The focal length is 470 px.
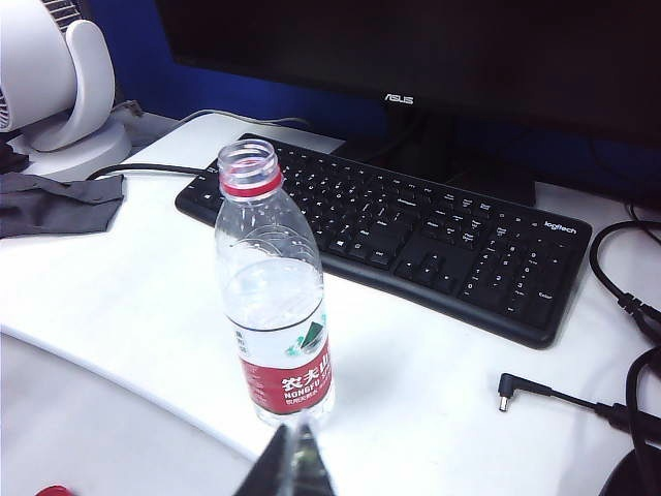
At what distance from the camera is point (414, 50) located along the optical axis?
1.377 ft

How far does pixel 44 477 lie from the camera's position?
15.22 inches

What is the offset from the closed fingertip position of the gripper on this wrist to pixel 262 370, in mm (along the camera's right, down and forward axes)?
(-38, 42, 205)

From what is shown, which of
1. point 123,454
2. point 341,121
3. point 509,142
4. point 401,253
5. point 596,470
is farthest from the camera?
point 341,121

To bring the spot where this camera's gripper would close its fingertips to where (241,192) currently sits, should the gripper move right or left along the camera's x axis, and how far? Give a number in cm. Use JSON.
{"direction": "left", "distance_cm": 3.8}

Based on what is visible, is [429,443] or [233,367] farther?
[233,367]

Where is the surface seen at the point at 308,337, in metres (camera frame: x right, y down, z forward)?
(-0.017, 0.056, 0.289)

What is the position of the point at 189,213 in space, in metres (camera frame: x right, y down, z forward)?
(-0.177, -0.040, 0.565)

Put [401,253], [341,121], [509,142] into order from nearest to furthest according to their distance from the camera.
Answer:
[401,253]
[509,142]
[341,121]

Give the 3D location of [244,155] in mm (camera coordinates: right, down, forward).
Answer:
(-46, -45, 232)

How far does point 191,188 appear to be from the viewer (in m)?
0.578

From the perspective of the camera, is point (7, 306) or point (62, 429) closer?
point (62, 429)

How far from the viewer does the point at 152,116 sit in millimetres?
898

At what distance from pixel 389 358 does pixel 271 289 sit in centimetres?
17.9

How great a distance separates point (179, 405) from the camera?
0.383 meters

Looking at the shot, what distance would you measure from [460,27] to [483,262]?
207mm

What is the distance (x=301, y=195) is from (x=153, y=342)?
222 mm

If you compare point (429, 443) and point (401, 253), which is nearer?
point (429, 443)

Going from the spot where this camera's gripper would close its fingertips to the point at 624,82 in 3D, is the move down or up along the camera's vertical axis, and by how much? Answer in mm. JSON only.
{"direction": "up", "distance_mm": 161}

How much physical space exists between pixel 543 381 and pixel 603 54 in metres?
0.253

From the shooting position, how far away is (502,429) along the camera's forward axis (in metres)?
0.349

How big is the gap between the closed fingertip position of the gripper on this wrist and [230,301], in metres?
0.180

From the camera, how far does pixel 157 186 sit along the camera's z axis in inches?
24.55

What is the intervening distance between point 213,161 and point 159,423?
32.9 cm

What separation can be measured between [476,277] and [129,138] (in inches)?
24.26

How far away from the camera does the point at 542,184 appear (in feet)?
1.890

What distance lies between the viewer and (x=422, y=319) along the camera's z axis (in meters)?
0.429
